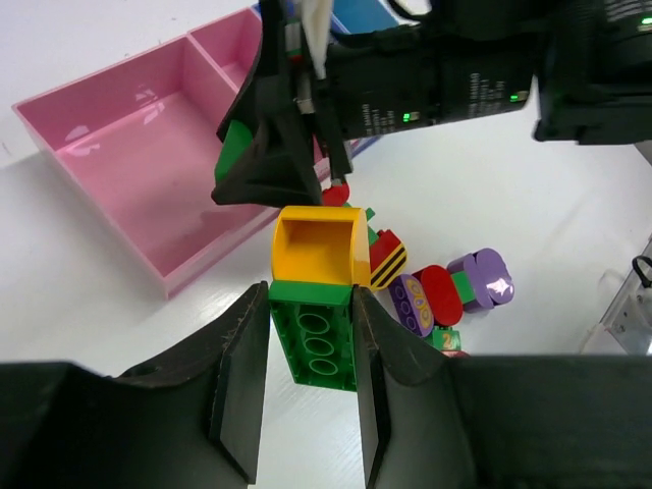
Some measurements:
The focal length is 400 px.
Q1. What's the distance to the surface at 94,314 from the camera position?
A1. I'd estimate 12.4 in.

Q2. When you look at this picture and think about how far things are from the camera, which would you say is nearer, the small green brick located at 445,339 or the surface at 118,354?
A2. The surface at 118,354 is nearer the lens.

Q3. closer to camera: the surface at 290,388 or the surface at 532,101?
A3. The surface at 290,388, by the look of it.

